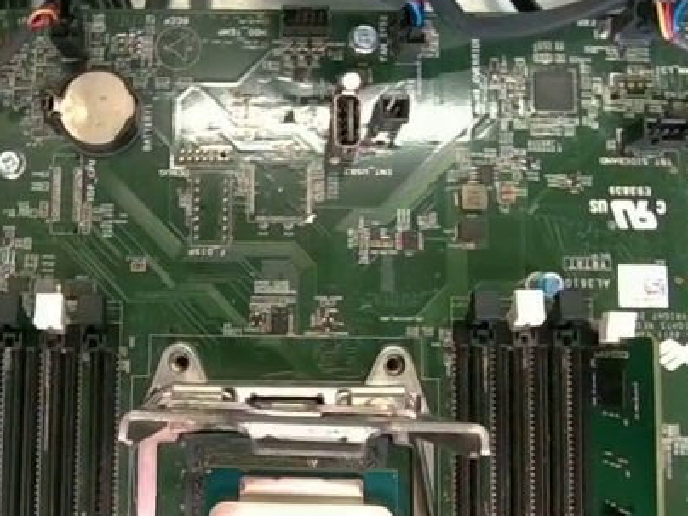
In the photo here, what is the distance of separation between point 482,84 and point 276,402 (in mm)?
102

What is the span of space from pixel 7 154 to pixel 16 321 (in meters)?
0.05

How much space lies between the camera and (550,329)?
6.88 inches

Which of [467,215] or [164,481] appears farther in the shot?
[467,215]

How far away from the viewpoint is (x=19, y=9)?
17.7 centimetres

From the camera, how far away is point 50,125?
17.3 centimetres

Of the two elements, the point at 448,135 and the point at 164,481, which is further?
the point at 448,135

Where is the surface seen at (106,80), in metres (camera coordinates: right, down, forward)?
(-0.062, -0.047, 0.173)

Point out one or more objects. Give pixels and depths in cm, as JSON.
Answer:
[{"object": "round coin battery", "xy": [97, 109], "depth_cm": 17.1}, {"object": "green memory module", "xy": [622, 501], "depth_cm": 16.1}, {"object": "green motherboard", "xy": [281, 261], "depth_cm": 17.8}]

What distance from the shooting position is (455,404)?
178mm

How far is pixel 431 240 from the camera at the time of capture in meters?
0.18

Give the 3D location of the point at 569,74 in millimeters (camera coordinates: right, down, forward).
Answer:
(60, -50, 193)

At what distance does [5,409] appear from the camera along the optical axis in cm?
16.2

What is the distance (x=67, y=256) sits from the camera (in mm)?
171

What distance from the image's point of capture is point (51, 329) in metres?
0.15

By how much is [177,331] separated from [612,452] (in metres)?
0.11

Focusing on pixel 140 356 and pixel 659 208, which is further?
pixel 659 208

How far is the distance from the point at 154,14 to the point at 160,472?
0.12 meters
